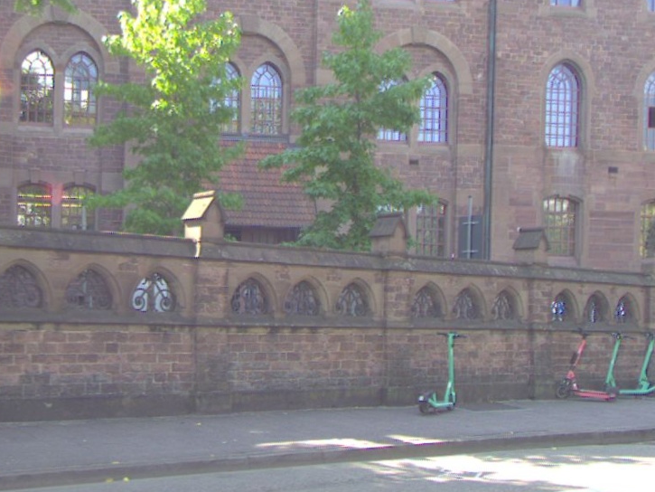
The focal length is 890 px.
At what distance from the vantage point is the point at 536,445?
11441 mm

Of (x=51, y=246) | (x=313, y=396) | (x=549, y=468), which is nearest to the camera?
(x=549, y=468)

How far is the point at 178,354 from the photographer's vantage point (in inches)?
455

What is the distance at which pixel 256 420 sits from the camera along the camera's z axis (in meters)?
11.0

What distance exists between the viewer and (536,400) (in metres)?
15.4

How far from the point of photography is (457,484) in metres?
8.25

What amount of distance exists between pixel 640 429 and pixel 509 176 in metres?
14.2

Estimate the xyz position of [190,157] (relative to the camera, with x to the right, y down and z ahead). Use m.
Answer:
(-2.10, -1.30, 13.51)

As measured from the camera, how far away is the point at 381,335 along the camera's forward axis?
14.0m

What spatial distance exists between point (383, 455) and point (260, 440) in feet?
4.45

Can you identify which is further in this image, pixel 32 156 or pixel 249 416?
pixel 32 156

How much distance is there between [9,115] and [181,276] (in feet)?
45.1

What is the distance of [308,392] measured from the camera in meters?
13.1

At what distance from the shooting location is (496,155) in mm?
27258

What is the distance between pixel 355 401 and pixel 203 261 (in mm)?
3211

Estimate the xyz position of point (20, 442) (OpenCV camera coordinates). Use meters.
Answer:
(-3.02, 1.87, 8.36)

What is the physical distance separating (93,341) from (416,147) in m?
17.4

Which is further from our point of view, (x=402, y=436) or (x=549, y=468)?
(x=402, y=436)

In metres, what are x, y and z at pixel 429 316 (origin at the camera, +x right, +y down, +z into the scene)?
(1.56, 1.11, 14.85)

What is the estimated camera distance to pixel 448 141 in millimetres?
27161

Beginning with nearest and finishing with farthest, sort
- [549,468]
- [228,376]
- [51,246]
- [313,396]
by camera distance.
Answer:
[549,468]
[51,246]
[228,376]
[313,396]

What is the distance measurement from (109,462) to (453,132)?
809 inches

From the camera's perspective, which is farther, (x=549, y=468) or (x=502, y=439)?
(x=502, y=439)
